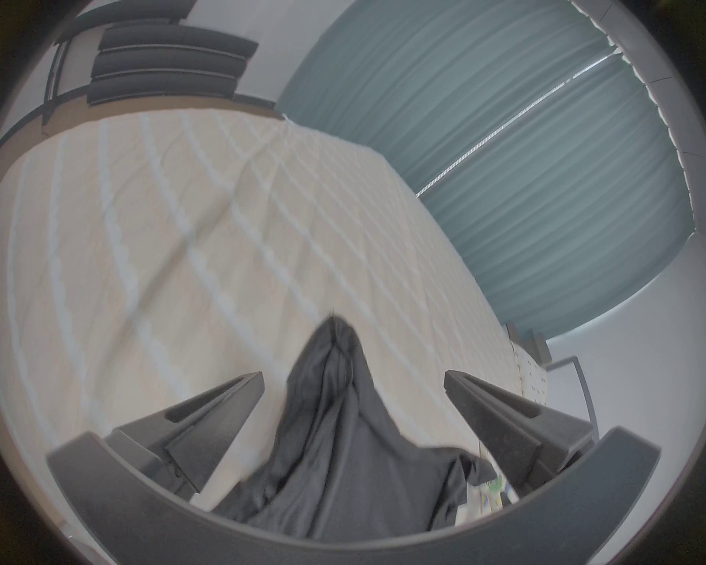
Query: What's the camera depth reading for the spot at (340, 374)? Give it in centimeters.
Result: Depth: 19.2 cm.
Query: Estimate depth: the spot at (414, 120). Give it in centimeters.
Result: Around 104.8 cm.
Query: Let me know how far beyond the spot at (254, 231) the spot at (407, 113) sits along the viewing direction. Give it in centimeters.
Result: Around 83.1 cm deeper.
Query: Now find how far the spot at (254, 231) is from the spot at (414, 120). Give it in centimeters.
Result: Roughly 146.3 cm.
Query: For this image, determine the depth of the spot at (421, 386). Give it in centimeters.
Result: I'd say 28.3 cm.
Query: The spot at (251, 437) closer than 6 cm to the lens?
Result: No.
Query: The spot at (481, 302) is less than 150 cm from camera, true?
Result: Yes.
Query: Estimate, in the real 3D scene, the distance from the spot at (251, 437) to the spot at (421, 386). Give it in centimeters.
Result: Straight line: 26.2 cm.
